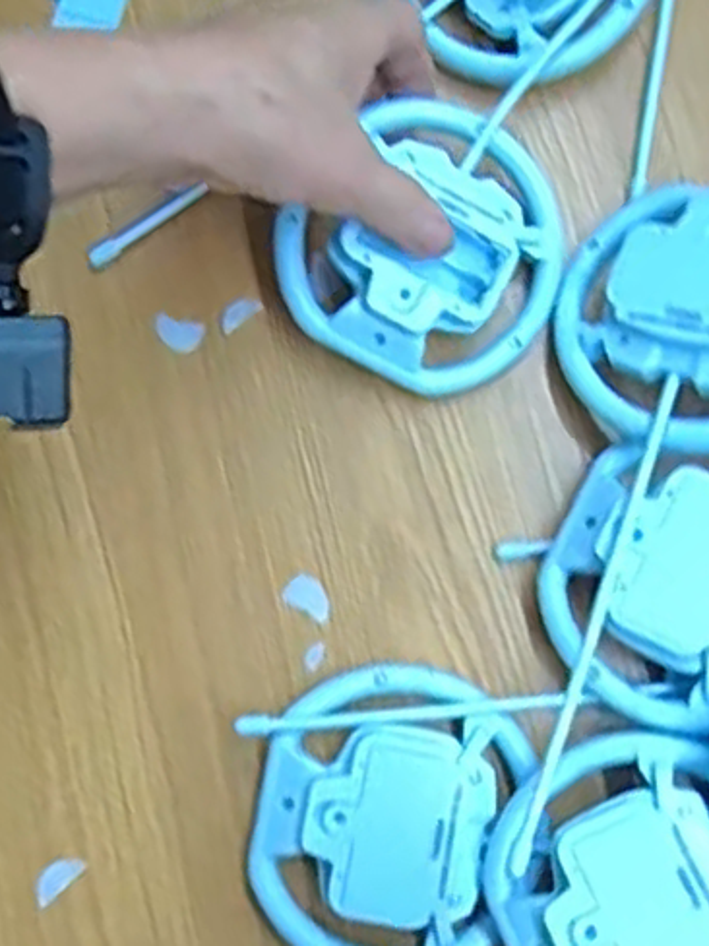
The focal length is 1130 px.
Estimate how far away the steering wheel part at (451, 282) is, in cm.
41.0
